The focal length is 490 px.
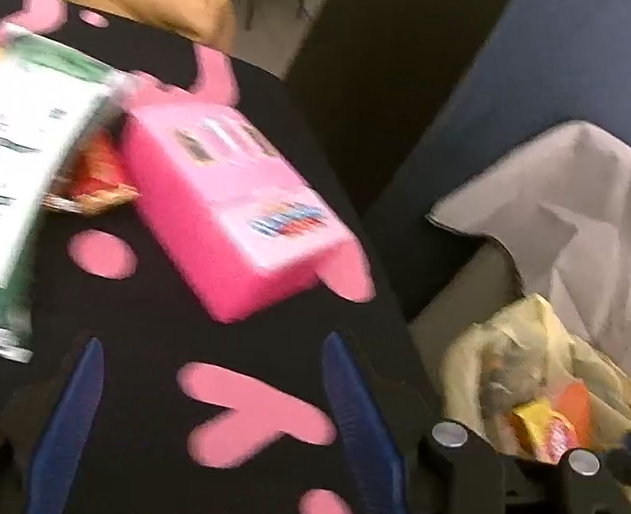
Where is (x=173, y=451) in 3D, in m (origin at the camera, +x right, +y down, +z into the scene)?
(-0.051, 0.076, 0.170)

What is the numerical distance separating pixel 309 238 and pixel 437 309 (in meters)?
0.46

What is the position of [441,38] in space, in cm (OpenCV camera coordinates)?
(14.8, -23.3, 48.5)

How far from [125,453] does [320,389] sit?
0.341ft

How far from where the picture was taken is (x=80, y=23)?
340mm

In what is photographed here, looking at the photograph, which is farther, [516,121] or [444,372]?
[516,121]

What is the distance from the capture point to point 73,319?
7.10 inches

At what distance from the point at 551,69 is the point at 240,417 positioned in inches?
18.13

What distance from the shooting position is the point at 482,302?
573mm

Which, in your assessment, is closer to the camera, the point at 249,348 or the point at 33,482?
the point at 33,482

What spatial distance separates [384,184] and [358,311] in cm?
27.4

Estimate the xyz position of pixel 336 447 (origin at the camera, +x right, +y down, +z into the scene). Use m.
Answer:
(0.013, 0.089, 0.216)

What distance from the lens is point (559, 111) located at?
0.49 m

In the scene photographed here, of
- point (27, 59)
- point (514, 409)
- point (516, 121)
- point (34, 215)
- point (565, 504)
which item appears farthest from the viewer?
point (516, 121)

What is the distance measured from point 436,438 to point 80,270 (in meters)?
0.17

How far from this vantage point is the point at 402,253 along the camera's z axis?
603mm

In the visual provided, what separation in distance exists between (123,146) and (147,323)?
0.317ft

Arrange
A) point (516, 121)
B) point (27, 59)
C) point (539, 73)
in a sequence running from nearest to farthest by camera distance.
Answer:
point (27, 59) < point (539, 73) < point (516, 121)

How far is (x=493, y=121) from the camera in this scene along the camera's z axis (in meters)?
0.48

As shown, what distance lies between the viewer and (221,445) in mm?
184

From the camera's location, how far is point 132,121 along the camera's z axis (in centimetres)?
22.6

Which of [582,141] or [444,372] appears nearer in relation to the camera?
[444,372]

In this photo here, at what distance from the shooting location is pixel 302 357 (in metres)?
0.24
